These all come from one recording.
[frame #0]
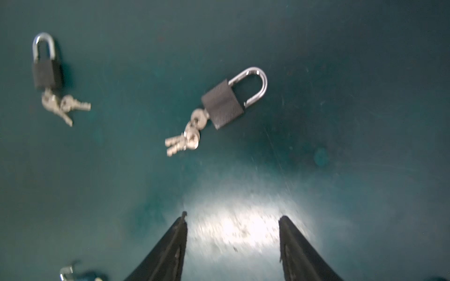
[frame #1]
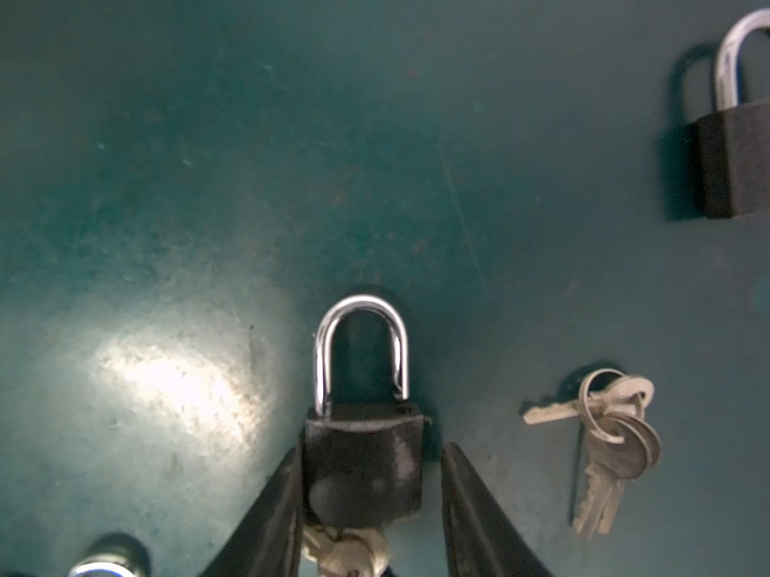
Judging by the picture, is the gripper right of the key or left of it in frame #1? left
